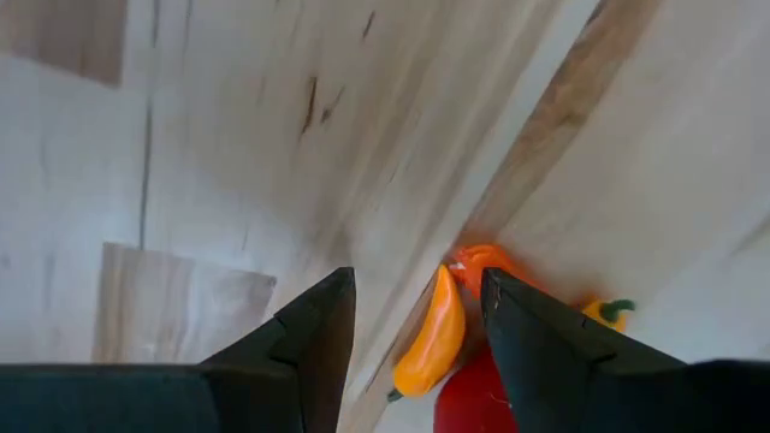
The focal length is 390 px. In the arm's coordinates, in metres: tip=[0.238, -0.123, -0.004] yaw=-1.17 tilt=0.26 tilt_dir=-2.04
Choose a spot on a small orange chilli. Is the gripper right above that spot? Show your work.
Small orange chilli: pixel (434, 347)
Going straight down, the gripper lands at: (416, 268)
Gap right in the picture ≈ 0.004 m
Gap up in the picture ≈ -0.026 m
Picture right, in the arm's axes = (cos(yaw), sin(yaw)) = (cos(-1.17), sin(-1.17)) = (0.390, -0.921)
Picture up, in the arm's axes = (-sin(yaw), cos(yaw)) = (0.921, 0.390)
Move = gap right × picture right + gap up × picture up = 0.004 × (0.390, -0.921) + (-0.026) × (0.921, 0.390) = (-0.022, -0.014) m
New position = tip + move = (0.238, -0.123) + (-0.022, -0.014) = (0.216, -0.137) m
Length of the move = √((-0.022)² + (-0.014)²) = 0.026 m
Lined up (within 0.02 m)? 0.026 ≥ 0.02, so no
